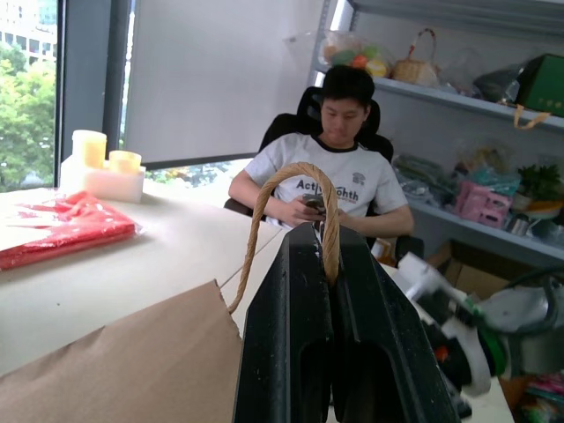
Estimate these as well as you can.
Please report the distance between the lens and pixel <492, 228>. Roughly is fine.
That's 1.3 metres.

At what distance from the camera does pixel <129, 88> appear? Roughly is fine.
Maybe 0.9 metres.

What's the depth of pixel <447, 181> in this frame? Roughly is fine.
Somewhere near 1.5 metres.

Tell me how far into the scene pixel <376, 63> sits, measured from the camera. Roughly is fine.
It's roughly 1.4 metres from the lens.

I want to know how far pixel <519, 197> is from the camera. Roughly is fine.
Somewhere near 1.3 metres.

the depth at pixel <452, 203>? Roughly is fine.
Estimated at 1.4 metres.

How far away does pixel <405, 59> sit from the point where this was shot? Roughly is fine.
Estimated at 1.4 metres.

